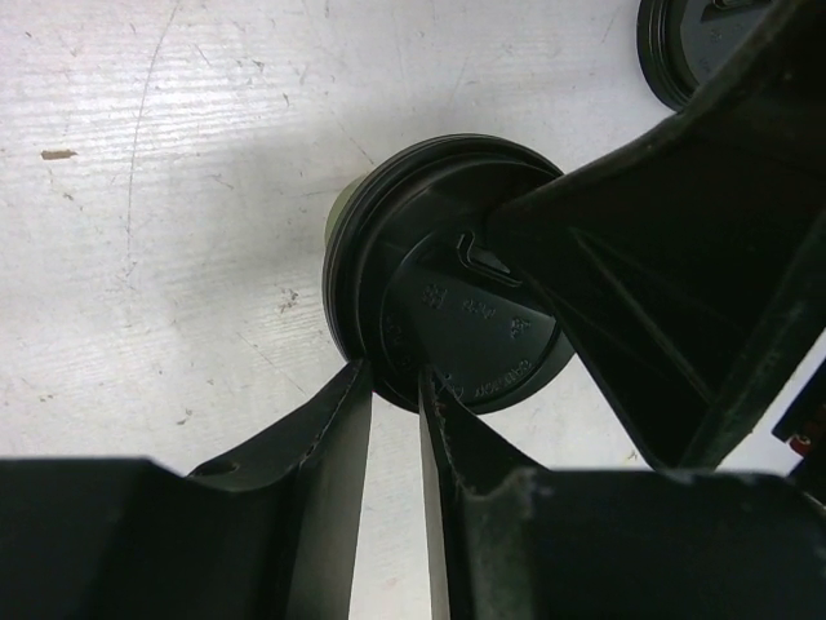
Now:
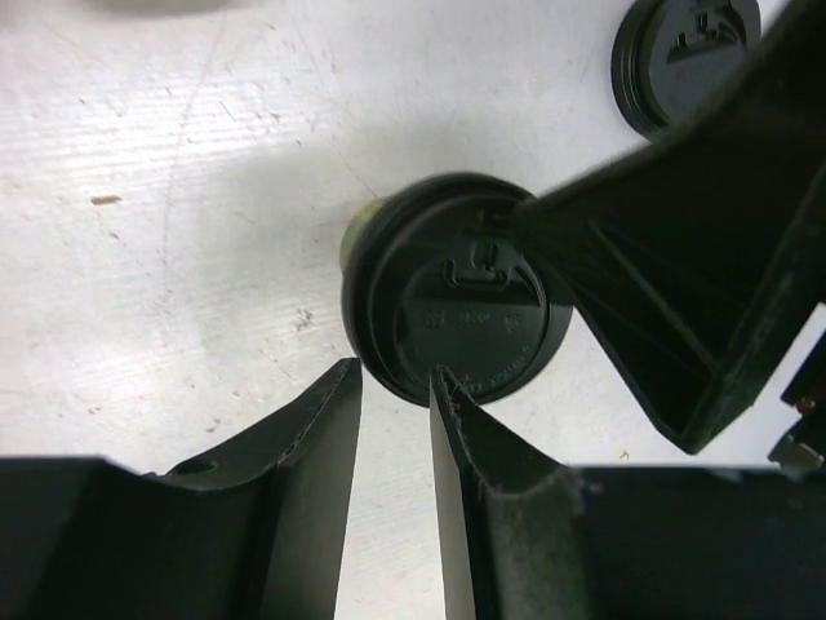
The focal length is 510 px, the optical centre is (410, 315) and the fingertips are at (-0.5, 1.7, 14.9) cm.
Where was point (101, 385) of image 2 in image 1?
[54, 370]
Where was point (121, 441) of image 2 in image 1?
[78, 433]
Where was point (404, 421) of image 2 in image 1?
[397, 417]
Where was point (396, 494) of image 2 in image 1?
[388, 494]
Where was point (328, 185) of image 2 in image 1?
[318, 148]
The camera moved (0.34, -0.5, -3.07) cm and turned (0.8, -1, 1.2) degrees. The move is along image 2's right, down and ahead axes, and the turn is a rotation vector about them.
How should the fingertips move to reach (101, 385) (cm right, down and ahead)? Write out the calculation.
In image 1: (54, 370)
Lens distortion: small
Without the rotation = (54, 370) rotated by (-0.8, 1, -1.2) degrees = (68, 384)
Shift in x = 68 − 101 = -33 px
Pixels from centre = 68 − 410 = -342 px
Depth = (focal length × move right − pixels from centre × move ahead) / shift = (510 × 0.34 − (-342) × (-3.07)) / (-33) = (173.4 − 1049.94) / (-33) = -876.54 / (-33) = 26.6 cm
Right of the camera ≈ -16.3 cm
Down from the camera ≈ 3.7 cm
From the fingertips = (right, down, depth) − fingertips = (-16.3, 3.7, 26.6) − (-0.5, 1.7, 14.9) = (-15.8, 2.0, 11.7) cm
Would the fingertips close on that exact spot? no
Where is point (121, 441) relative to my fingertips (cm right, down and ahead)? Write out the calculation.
In image 1: (78, 433)
Lens distortion: small
Without the rotation = (78, 433) rotated by (-0.8, 1, -1.2) degrees = (92, 446)
Shift in x = 92 − 121 = -29 px
Pixels from centre = 92 − 410 = -318 px
Depth = (focal length × move right − pixels from centre × move ahead) / shift = (510 × 0.34 − (-318) × (-3.07)) / (-29) = (173.4 − 976.26) / (-29) = -802.86 / (-29) = 27.7 cm
Right of the camera ≈ -15.9 cm
Down from the camera ≈ 6.9 cm
From the fingertips = (right, down, depth) − fingertips = (-15.9, 6.9, 27.7) − (-0.5, 1.7, 14.9) = (-15.4, 5.2, 12.8) cm
Would the fingertips close on that exact spot? no
